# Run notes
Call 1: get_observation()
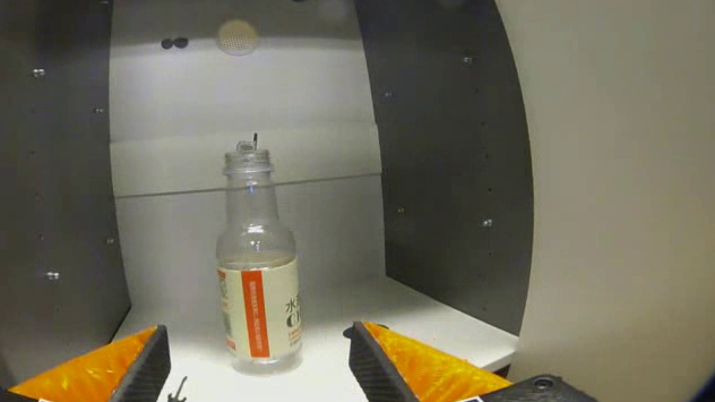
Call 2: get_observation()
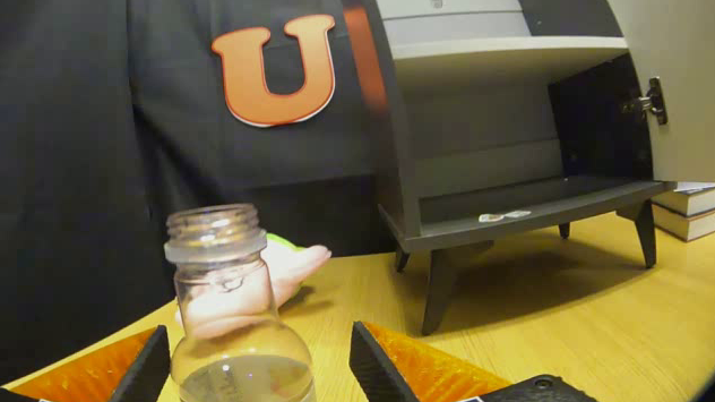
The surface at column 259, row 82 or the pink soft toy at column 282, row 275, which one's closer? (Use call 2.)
pink soft toy at column 282, row 275
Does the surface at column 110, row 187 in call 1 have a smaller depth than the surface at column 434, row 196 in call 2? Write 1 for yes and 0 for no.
1
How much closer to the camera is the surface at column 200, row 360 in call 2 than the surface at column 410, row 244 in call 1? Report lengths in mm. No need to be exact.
312
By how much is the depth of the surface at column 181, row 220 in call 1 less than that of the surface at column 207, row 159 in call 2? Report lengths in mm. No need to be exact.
406
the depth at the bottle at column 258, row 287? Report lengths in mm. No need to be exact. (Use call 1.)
245
